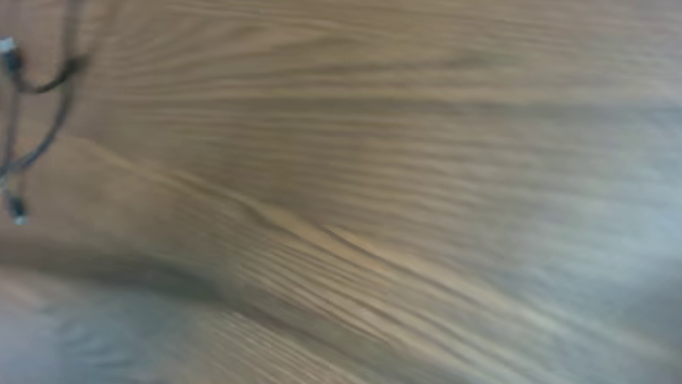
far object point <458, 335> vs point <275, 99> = Point <275, 99>
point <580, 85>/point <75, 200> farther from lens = Point <75, 200>
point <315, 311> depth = 38.9 cm
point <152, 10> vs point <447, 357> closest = Point <447, 357>
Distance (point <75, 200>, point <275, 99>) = 25.4 cm
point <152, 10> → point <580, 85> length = 36.4 cm
